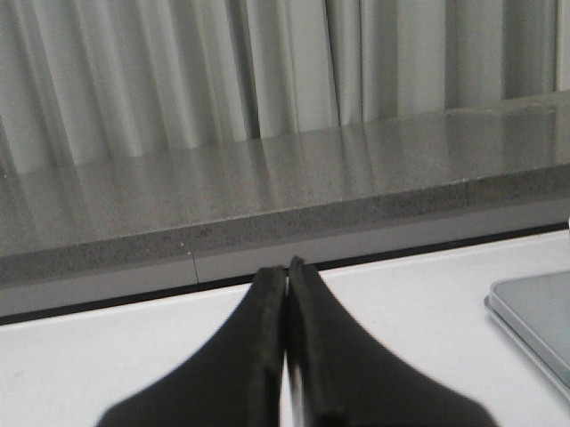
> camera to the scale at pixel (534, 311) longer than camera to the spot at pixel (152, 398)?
yes
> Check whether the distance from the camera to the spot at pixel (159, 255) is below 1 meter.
yes
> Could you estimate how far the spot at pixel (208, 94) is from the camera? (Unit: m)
1.142 meters
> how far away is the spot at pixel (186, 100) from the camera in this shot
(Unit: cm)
110.2 centimeters
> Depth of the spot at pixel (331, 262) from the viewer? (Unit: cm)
60.9 centimeters
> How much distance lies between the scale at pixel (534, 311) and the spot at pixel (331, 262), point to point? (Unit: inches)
10.5 inches
